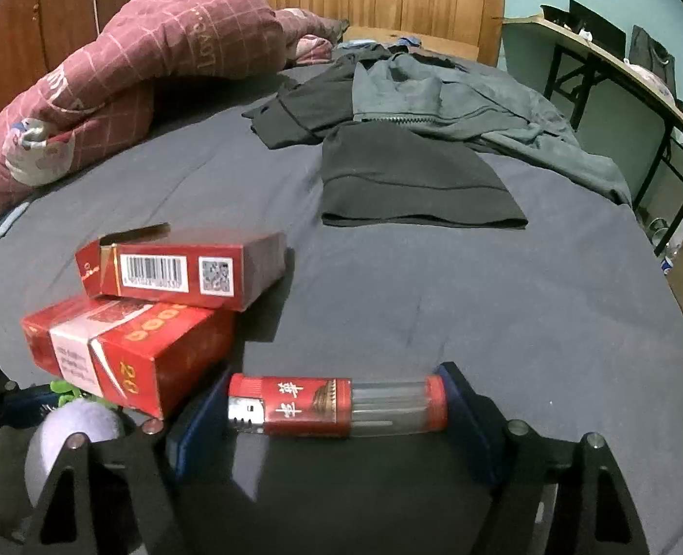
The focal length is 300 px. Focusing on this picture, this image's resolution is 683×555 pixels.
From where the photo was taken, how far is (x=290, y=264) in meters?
0.15

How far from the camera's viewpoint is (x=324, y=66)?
21.55 inches

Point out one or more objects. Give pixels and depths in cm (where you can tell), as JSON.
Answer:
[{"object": "folding desk", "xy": [630, 80]}, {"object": "ball", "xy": [73, 426]}, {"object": "grey bed sheet", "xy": [484, 309], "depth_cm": 12.7}, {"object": "wooden headboard", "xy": [377, 1]}, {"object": "pink checked quilt", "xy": [134, 65]}, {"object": "packs", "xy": [143, 352], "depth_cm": 6.6}]

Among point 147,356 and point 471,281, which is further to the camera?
point 471,281

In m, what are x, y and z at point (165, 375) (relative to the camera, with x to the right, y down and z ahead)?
(-0.049, 0.027, 0.070)

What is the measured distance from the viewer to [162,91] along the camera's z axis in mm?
311

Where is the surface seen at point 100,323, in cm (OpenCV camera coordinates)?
(-8.3, 1.5, 7.8)

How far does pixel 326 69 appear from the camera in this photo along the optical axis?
1.737 ft

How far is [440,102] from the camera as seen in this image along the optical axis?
10.29 inches

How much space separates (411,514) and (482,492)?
0.03 m

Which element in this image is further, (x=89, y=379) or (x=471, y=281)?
(x=471, y=281)

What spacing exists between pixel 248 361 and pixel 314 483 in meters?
0.05

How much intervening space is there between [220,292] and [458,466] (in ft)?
0.34

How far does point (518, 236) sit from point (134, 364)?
19.9cm

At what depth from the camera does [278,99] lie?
0.28 meters

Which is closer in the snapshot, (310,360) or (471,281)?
(310,360)

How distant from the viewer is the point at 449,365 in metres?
0.10

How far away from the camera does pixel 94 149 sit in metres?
0.25
